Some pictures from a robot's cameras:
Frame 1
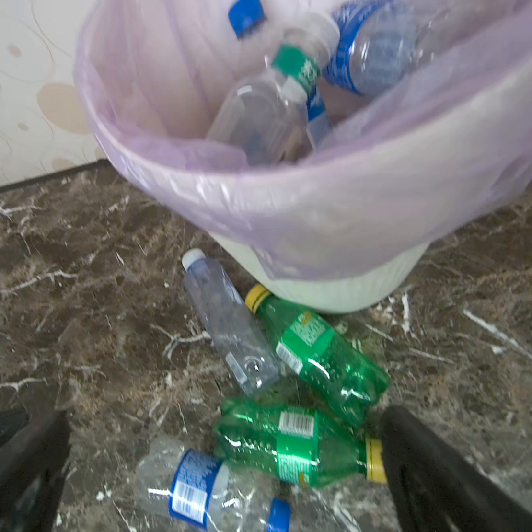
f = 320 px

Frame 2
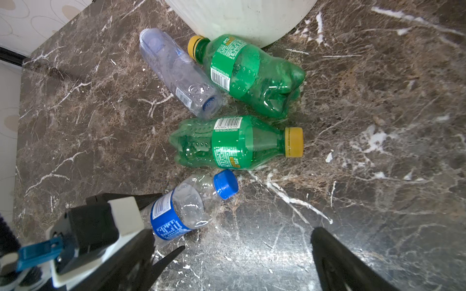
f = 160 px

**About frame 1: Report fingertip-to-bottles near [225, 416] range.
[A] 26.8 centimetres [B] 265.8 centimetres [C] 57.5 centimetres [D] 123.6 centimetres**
A

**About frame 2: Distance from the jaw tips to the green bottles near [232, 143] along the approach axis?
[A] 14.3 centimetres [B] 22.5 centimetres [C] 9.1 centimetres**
C

